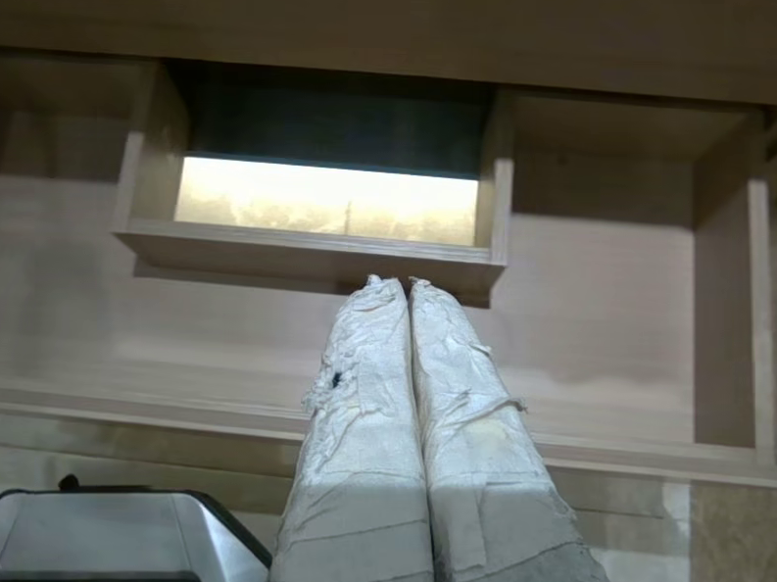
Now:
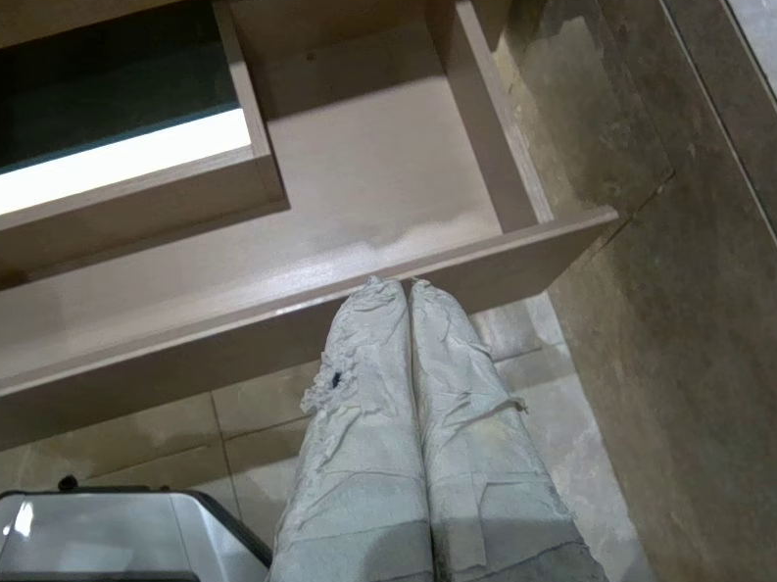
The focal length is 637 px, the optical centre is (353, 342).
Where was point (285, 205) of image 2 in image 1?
[484, 303]
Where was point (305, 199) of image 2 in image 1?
[504, 304]
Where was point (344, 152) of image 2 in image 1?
[563, 271]
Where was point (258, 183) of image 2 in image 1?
[471, 278]
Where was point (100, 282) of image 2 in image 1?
[279, 309]
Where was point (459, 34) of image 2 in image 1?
[738, 209]
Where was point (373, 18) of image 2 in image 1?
[646, 149]
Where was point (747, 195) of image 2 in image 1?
out of view
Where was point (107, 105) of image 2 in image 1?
[343, 130]
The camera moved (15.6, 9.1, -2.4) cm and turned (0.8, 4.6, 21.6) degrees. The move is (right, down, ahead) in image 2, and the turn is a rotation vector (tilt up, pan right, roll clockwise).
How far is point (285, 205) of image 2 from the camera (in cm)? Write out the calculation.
Match in image 1: (484, 303)
Lens distortion: small
Corrected for the turn = (484, 303) rotated by (-0.8, -4.6, -21.6) degrees = (411, 277)
Shift in x = 411 - 285 = 126 px
Pixels from centre = 411 - 353 = 58 px
Depth = (focal length * move right - pixels from centre * move ahead) / shift = (637 * 15.6 - 58 * (-2.4)) / 126 = (9937.2 - (-139.2)) / 126 = 10076.4 / 126 = 80.0 cm
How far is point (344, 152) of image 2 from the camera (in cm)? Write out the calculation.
Match in image 1: (563, 271)
Lens distortion: small
Corrected for the turn = (563, 271) rotated by (-0.8, -4.6, -21.6) degrees = (470, 220)
Shift in x = 470 - 344 = 126 px
Pixels from centre = 470 - 353 = 117 px
Depth = (focal length * move right - pixels from centre * move ahead) / shift = (637 * 15.6 - 117 * (-2.4)) / 126 = (9937.2 - (-280.8)) / 126 = 10218 / 126 = 81.1 cm
